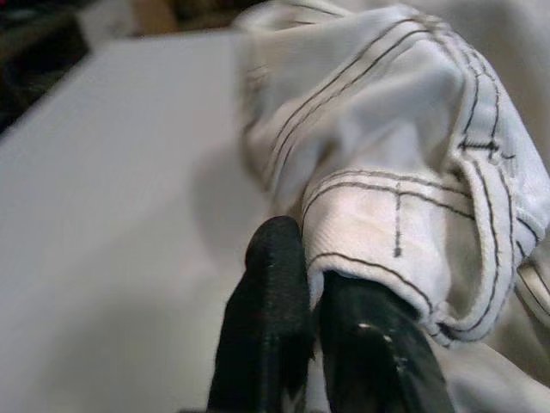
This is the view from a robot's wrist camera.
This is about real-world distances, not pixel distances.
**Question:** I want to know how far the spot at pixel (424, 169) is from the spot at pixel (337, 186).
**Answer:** roughly 2.4 cm

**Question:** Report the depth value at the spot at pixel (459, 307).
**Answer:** Approximately 7.2 cm.

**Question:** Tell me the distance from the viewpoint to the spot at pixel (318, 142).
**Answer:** 10.2 cm.

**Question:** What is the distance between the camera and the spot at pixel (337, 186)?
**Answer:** It's 8.4 cm away.

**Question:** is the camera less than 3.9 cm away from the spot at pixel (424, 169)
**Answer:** no

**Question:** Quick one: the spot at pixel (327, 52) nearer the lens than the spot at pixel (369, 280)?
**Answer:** no

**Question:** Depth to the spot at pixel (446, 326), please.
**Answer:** 7.2 cm, roughly.

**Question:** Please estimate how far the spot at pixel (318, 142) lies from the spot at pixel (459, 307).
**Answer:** roughly 5.6 cm

